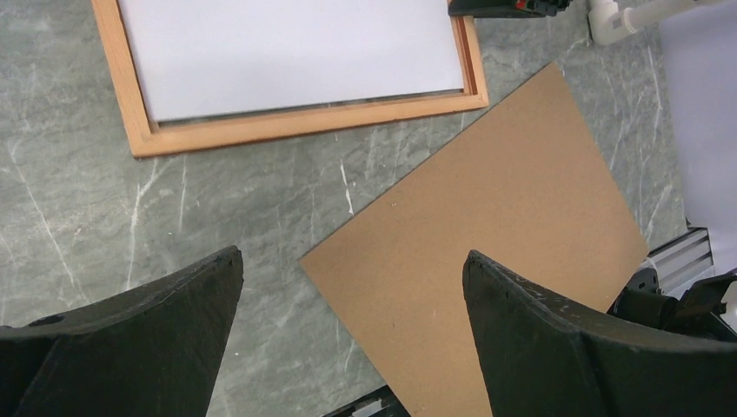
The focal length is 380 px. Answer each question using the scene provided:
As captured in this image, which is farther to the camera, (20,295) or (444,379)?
(444,379)

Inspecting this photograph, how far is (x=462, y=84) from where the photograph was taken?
0.41 metres

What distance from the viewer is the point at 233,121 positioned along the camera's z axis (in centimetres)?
29.9

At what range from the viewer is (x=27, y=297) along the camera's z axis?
24.0 cm

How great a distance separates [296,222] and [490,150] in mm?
236

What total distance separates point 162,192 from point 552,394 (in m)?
0.28

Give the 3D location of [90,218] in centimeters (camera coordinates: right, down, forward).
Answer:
(-19.1, 0.5, 25.6)

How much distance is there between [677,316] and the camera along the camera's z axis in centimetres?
42.5

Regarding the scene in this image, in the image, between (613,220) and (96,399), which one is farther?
(613,220)

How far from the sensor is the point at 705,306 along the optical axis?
400 mm

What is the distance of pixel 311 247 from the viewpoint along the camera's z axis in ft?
1.07

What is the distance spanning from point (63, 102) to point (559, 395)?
0.32m

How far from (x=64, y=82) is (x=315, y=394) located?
0.30m

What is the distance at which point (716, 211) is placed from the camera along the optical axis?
633 mm

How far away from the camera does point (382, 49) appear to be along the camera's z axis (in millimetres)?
362

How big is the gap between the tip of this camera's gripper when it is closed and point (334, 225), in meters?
0.19

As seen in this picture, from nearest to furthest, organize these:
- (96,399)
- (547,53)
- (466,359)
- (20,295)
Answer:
1. (96,399)
2. (20,295)
3. (466,359)
4. (547,53)

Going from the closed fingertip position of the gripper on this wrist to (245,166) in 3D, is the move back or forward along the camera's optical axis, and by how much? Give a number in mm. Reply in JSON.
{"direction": "forward", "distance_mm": 154}

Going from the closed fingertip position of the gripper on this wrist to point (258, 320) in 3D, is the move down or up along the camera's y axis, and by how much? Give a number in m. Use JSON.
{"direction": "down", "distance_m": 0.072}

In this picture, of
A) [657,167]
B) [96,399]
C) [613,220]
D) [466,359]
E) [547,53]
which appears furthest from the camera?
[657,167]

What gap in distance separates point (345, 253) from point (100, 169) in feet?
0.64

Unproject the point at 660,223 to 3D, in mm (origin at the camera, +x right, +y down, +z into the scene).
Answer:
(465, 20, 588)

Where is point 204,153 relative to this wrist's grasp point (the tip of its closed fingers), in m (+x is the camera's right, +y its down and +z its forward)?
(-0.120, -0.062, 0.140)

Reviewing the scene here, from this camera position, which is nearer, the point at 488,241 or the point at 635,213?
the point at 488,241

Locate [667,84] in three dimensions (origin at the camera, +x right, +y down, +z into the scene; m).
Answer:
(0.492, -0.207, 0.608)

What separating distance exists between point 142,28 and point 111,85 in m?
0.05

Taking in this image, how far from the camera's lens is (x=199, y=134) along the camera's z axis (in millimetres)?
284
